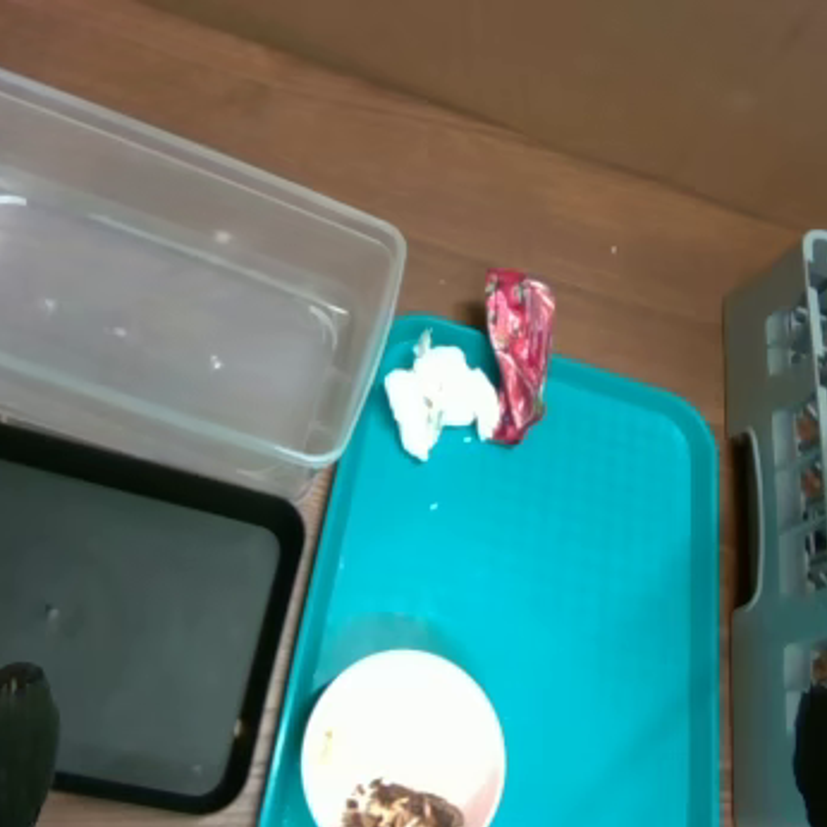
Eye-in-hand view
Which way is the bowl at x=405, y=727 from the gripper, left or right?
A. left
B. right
A
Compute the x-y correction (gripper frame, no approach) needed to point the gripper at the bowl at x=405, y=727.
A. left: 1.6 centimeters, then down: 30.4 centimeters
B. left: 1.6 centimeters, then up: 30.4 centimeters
A
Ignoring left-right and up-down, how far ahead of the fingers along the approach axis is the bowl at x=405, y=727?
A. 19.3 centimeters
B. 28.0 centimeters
B
